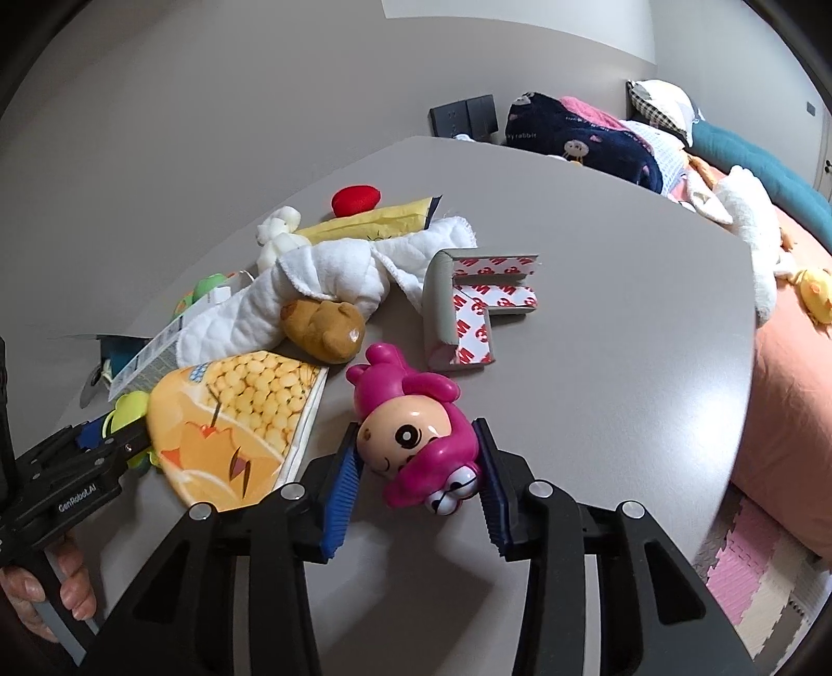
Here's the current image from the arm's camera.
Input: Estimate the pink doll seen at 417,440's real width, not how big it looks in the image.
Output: About 3.6 cm
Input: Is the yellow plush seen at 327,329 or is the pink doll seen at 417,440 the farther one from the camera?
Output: The yellow plush
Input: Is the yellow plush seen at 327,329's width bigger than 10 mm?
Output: Yes
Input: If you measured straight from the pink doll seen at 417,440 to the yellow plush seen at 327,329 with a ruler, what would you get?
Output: About 7.9 cm
